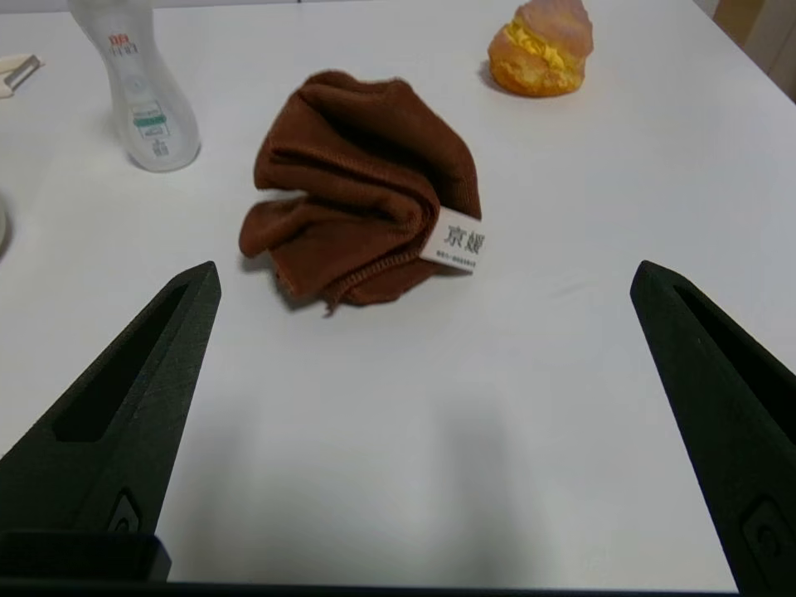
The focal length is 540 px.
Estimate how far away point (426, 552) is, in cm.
19.2
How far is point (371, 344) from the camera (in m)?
0.259
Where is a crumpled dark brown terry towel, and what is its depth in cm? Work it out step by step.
Pixel: (361, 191)
Edge pixels: (255, 182), (481, 212)
Size in pixels = √((481 - 255)² + (212 - 182)²) = 228 px
True size ≈ 11.5 cm
Distance from the camera = focal length · true size / size in pixels = 540 · 11.5 / 228 = 27.2 cm
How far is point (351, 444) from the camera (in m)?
0.223
